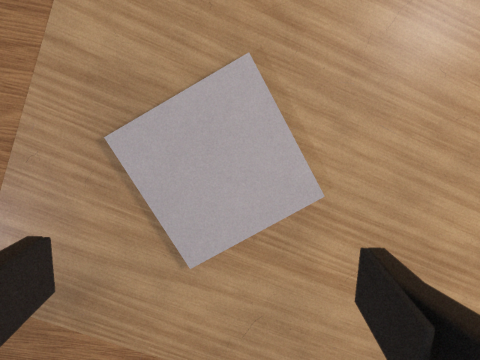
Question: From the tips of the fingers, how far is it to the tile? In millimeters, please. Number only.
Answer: 130

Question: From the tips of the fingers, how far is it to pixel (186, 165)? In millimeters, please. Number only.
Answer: 132

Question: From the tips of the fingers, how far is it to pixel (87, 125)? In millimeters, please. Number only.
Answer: 166

